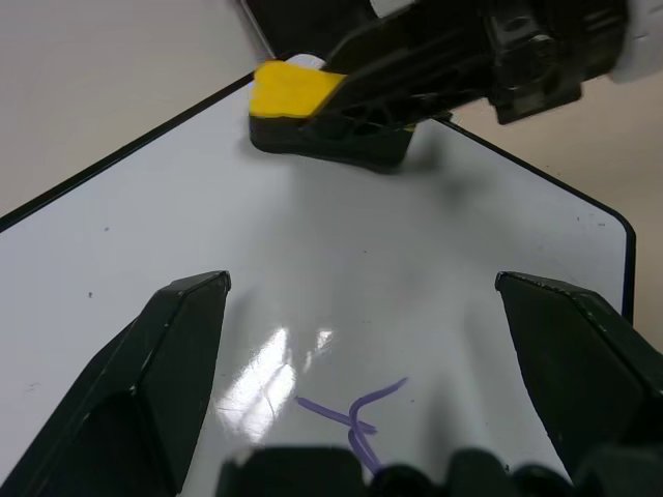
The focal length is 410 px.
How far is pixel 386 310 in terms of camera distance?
13.8 centimetres

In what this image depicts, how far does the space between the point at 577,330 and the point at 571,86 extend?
0.089 m

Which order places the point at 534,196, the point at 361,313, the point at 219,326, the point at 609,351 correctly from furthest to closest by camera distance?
the point at 534,196 > the point at 361,313 > the point at 219,326 > the point at 609,351

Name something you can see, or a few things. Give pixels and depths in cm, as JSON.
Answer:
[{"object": "thin blue squiggle", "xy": [355, 419], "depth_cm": 11.5}, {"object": "eraser", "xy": [285, 92], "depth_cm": 16.0}]

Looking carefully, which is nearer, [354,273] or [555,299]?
[555,299]

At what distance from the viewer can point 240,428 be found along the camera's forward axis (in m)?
0.107

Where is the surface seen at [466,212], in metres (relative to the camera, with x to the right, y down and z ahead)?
(0.058, -0.016, 0.177)

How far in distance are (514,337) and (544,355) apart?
14 millimetres

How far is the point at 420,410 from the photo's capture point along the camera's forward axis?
0.393 feet

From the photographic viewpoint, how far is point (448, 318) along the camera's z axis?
14.0 cm

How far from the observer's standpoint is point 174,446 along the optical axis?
6.9 cm

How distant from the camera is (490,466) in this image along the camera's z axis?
57 millimetres

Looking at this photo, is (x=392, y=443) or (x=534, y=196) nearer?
(x=392, y=443)

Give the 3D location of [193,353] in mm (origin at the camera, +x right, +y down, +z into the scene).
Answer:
(-26, 20, 78)

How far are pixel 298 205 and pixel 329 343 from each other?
0.189 feet

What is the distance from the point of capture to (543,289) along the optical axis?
85mm

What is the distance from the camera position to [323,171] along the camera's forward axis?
173mm

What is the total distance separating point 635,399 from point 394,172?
0.136 m
